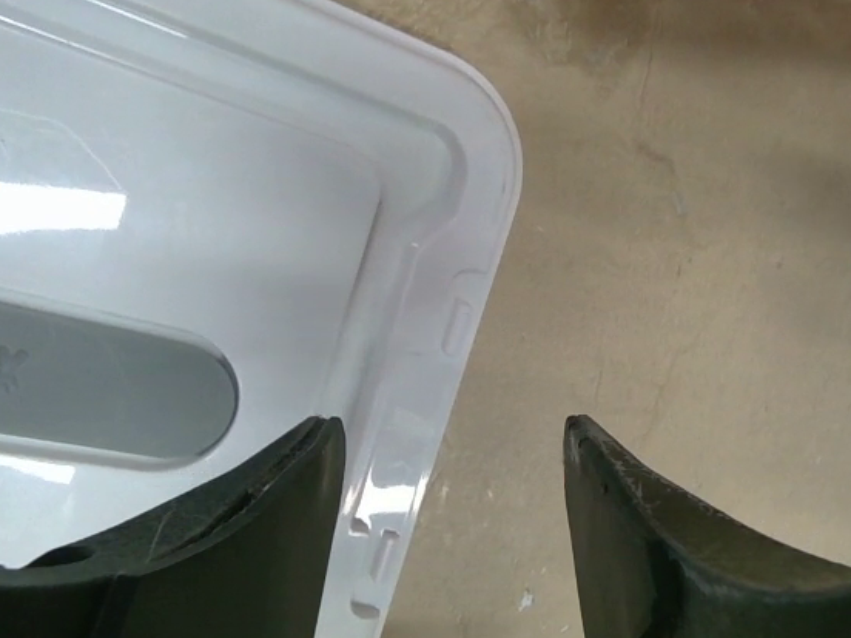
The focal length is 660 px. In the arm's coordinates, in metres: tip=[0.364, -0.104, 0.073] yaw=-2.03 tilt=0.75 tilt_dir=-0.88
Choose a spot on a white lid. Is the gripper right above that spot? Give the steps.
White lid: pixel (287, 159)
Spot straight below the gripper: (394, 376)
Offset right in the image ~ -0.028 m
Offset up in the image ~ 0.062 m
Image right, in the arm's axes = (cos(yaw), sin(yaw)) = (cos(-2.03), sin(-2.03)) = (-0.443, -0.896)
Image up, in the arm's axes = (-sin(yaw), cos(yaw)) = (0.896, -0.443)
Move = offset right * image right + offset up * image up = -0.028 * (-0.443, -0.896) + 0.062 * (0.896, -0.443) = (0.068, -0.002) m
Target = tip + move = (0.364, -0.104) + (0.068, -0.002) = (0.432, -0.106) m
Distance to move = sqrt(0.068**2 + (-0.002)**2) = 0.068 m
Lined up (within 0.02 m)? 0.068 >= 0.02, so no
